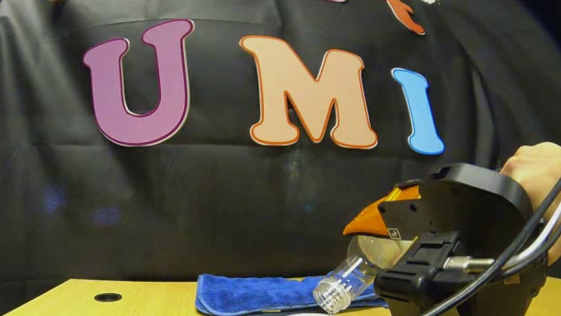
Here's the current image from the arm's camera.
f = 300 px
Find the distance between point (x=131, y=162) and the camera. (in centimeters) Tell me briefly.
56.8 cm from the camera.
Say the depth of point (x=327, y=52). (in centimeters) Tell me briefly.
That's 73.9 cm.
If I drew a straight line from point (x=171, y=266) to point (x=194, y=302), how long would it be in centimeters? Tell me briefly.
~15.8 cm
So how far away from us is point (x=345, y=26) in this picture in centimeters? Tell me briefly.
It's 80.7 cm away.
How far does point (x=194, y=302) lie from the point of view of this shot in centimeters? Tell me briefly.
I'd say 44.1 cm.
Can you tell if point (x=171, y=266) is more than 20 cm away from the camera?
Yep
please estimate depth for point (x=406, y=119)
(in centimeters) Tell me briefly.
That's 78.8 cm.
Point (x=182, y=56) — depth in centimeters? Tell me briefly.
51.7 cm, roughly.
